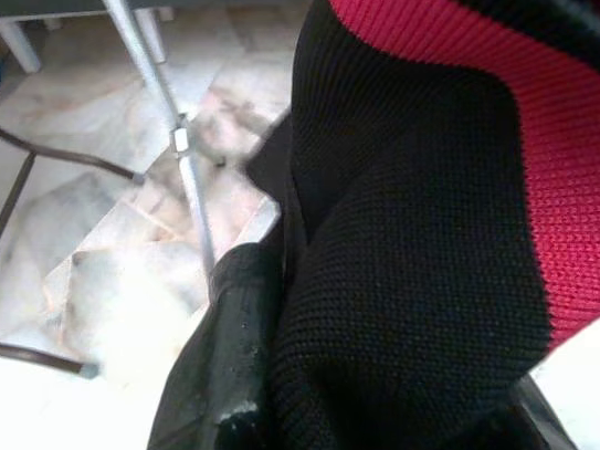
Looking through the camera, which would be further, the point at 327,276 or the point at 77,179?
the point at 77,179

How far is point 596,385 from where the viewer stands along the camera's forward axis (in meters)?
0.79

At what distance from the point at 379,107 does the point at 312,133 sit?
14 millimetres

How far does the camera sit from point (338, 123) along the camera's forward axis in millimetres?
69

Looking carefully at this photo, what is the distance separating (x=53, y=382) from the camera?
0.83 m

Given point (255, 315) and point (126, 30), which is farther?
point (126, 30)

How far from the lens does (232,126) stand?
118.9cm

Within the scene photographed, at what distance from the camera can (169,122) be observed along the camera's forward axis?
702 mm

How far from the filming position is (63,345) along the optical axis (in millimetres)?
863

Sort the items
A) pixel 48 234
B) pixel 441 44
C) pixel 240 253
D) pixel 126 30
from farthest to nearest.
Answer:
1. pixel 48 234
2. pixel 126 30
3. pixel 240 253
4. pixel 441 44

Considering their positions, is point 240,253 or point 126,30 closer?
point 240,253

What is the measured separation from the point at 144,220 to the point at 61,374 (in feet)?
1.18

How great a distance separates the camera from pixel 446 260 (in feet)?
0.18

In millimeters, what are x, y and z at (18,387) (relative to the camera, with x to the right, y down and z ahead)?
(-533, 308, 827)

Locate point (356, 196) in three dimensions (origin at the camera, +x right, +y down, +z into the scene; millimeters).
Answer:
(8, -4, 60)

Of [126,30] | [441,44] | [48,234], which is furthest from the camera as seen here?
[48,234]

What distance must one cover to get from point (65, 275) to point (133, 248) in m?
0.15

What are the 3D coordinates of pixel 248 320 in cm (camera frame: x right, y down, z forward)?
(-0.8, 1.4, 6.5)

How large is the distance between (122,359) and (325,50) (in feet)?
2.94

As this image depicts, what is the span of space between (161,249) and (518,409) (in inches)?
38.27

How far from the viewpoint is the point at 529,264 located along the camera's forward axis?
53 millimetres

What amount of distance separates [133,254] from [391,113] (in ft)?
3.24

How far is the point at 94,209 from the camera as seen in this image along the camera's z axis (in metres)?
1.05
